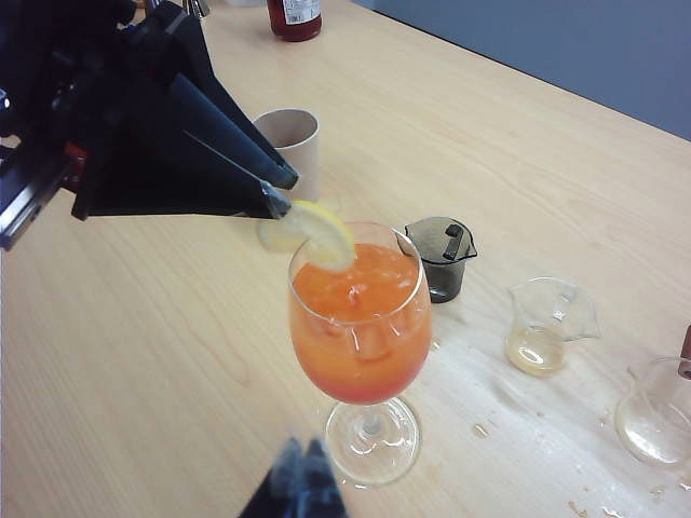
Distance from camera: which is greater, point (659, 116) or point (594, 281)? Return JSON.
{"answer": "point (659, 116)"}
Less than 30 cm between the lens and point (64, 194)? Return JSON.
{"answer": false}
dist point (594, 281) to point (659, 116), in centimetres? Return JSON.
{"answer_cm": 29.1}
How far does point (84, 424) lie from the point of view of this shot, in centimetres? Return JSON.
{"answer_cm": 40.4}
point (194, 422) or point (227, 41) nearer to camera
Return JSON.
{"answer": "point (194, 422)"}
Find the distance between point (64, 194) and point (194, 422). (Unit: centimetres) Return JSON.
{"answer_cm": 37.3}
